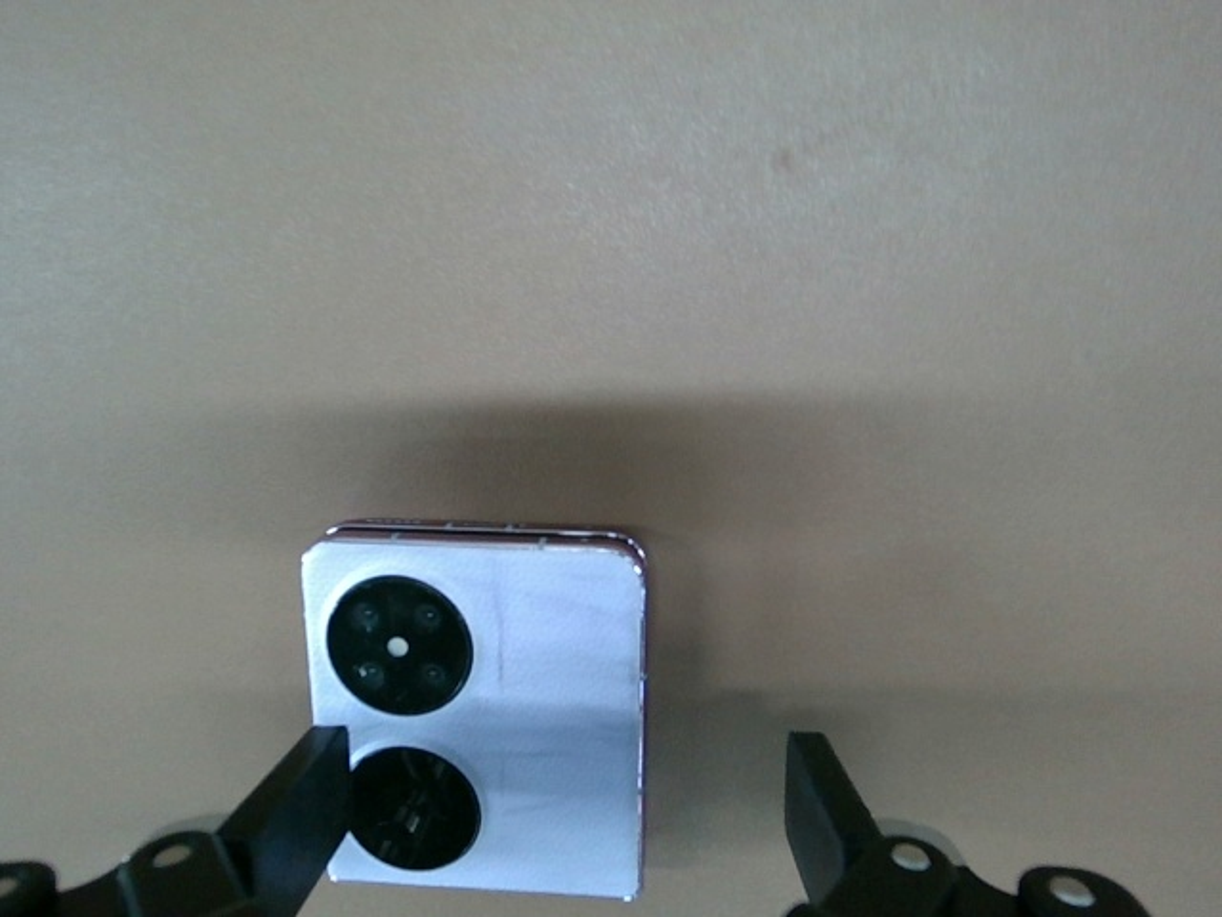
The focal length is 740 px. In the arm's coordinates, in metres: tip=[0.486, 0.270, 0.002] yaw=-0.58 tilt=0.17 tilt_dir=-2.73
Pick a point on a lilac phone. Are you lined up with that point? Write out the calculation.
Lilac phone: at (478, 717)
Spot straight below the gripper: (570, 746)
Error right in the image: about -0.017 m
Error up in the image: about 0.014 m
Image right, in the arm's axes = (cos(yaw), sin(yaw)) = (cos(-0.58), sin(-0.58)) = (0.836, -0.548)
Image up, in the arm's axes = (-sin(yaw), cos(yaw)) = (0.548, 0.836)
Move = error right * image right + error up * image up = -0.017 * (0.836, -0.548) + 0.014 * (0.548, 0.836) = (-0.007, 0.021) m
New position = tip + move = (0.486, 0.270) + (-0.007, 0.021) = (0.479, 0.291) m
Length of the move = sqrt((-0.007)^2 + 0.021^2) = 0.022 m
Lined up (within 0.02 m)? 0.022 >= 0.02, so no
